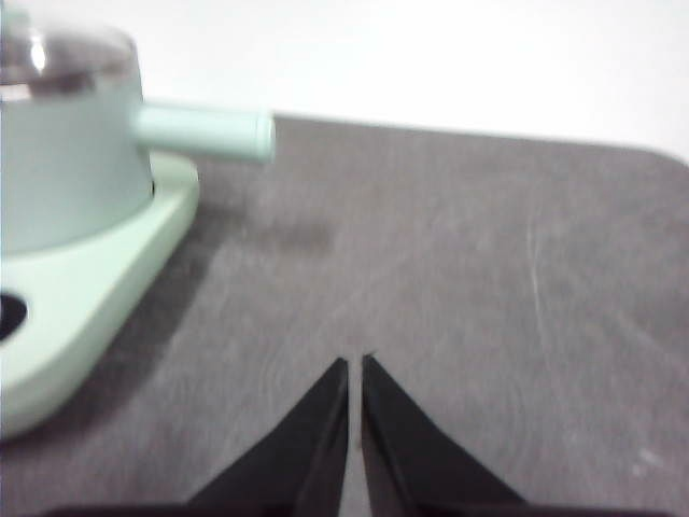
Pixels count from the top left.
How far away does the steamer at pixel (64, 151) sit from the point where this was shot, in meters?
About 0.252 meters from the camera.
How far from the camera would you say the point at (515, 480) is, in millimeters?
That's 239 millimeters.
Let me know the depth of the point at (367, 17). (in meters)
I'd say 0.633 meters.
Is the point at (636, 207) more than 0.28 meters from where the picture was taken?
yes
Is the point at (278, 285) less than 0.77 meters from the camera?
yes
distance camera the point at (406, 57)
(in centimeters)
65.6 centimeters or so.
